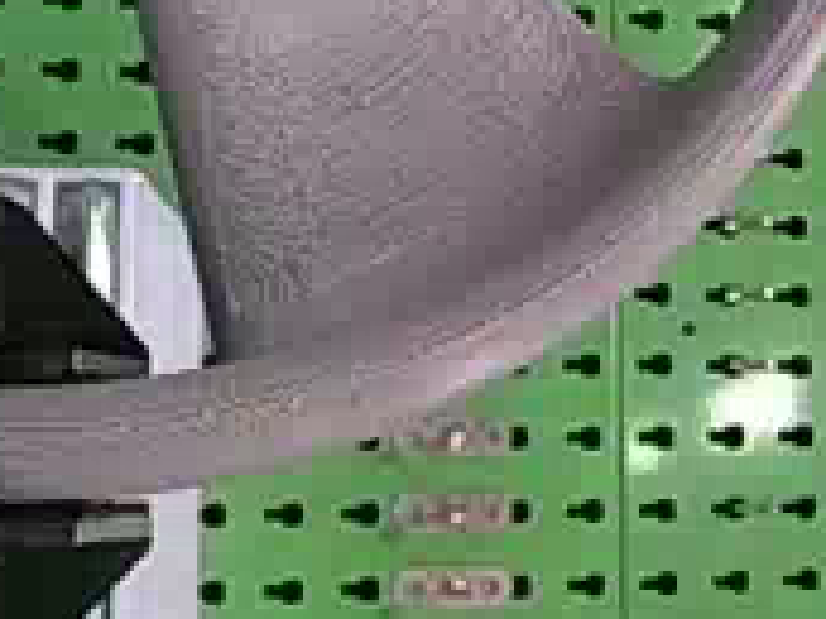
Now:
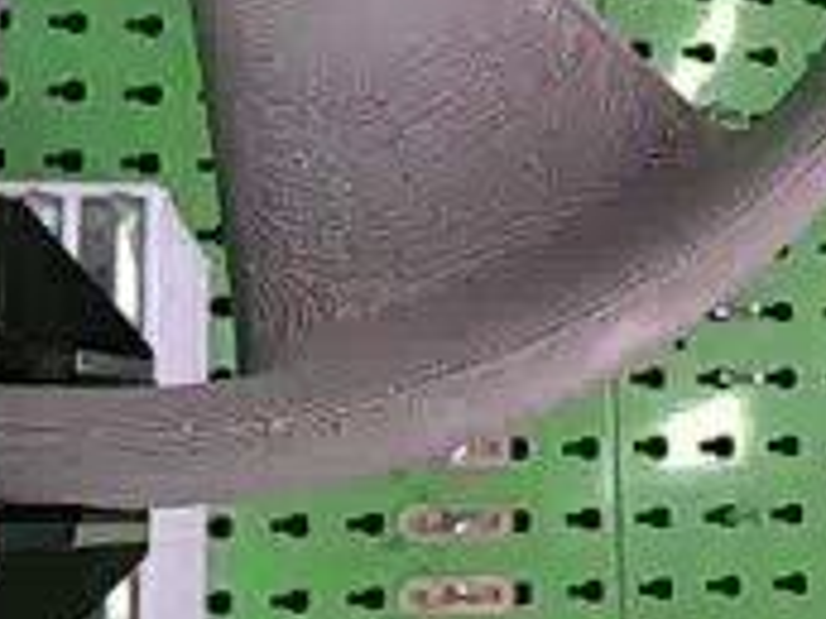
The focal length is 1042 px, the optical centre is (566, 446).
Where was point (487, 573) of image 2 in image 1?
[485, 565]
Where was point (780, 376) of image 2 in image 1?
[794, 363]
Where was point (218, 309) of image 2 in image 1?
[213, 293]
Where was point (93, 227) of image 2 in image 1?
[70, 213]
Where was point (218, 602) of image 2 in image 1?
[211, 591]
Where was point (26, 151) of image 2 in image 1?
[20, 132]
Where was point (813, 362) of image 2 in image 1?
out of view
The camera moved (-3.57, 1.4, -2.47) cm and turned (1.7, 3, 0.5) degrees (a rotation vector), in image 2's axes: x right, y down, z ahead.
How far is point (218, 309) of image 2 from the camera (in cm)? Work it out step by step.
Match in image 1: (213, 293)
Lens distortion: small
Corrected for the turn = (213, 293) rotated by (-1.7, -3, -0.5) degrees = (151, 325)
Disparity in x = 151 - 218 = -67 px
Pixels from centre = 151 - 566 = -415 px
Depth = (focal length * move right - pixels from centre * move ahead) / disparity = (1042 * (-3.57) - (-415) * (-2.47)) / (-67) = (-3719.94 - 1025.05) / (-67) = -4744.99 / (-67) = 70.8 cm
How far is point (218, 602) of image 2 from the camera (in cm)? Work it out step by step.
Match in image 1: (211, 591)
Lens distortion: small
Corrected for the turn = (211, 591) rotated by (-1.7, -3, -0.5) degrees = (149, 629)
Disparity in x = 149 - 218 = -69 px
Pixels from centre = 149 - 566 = -417 px
Depth = (focal length * move right - pixels from centre * move ahead) / disparity = (1042 * (-3.57) - (-417) * (-2.47)) / (-69) = (-3719.94 - 1029.99) / (-69) = -4749.93 / (-69) = 68.8 cm
